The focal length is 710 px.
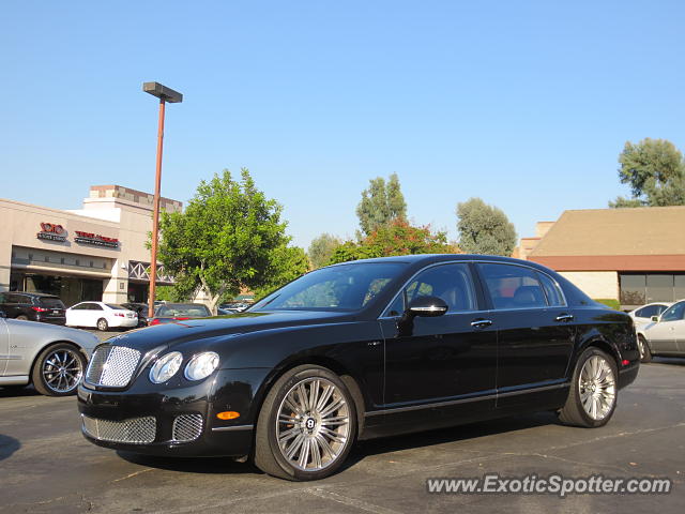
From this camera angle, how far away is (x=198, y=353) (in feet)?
15.3

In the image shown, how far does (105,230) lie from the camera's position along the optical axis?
49656 millimetres

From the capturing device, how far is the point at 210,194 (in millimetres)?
39719

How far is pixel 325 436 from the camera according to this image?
4.96m

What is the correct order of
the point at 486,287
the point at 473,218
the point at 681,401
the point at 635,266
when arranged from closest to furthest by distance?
the point at 486,287, the point at 681,401, the point at 635,266, the point at 473,218

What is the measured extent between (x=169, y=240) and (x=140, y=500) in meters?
35.6

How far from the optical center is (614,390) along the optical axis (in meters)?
7.05

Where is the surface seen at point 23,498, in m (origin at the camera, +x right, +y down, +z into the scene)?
(-2.00, 1.51, 4.43)

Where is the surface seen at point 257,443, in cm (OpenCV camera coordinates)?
(-56, 124, 470)

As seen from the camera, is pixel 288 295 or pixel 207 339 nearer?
pixel 207 339

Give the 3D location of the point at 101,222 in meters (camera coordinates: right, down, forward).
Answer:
(-16.82, -2.42, 49.38)

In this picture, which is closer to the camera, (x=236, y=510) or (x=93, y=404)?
(x=236, y=510)

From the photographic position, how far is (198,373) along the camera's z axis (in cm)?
461

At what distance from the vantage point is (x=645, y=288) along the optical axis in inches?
1565

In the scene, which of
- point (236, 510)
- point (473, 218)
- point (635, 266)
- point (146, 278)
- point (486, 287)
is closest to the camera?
point (236, 510)

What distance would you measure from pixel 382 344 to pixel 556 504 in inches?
64.3

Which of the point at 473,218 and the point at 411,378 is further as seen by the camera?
the point at 473,218

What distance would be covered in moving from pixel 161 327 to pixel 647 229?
1657 inches

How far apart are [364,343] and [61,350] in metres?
6.12

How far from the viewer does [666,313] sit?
16.2 meters

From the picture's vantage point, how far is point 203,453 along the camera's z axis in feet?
15.0

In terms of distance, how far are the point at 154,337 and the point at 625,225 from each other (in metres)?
43.2

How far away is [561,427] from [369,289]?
2.68 meters
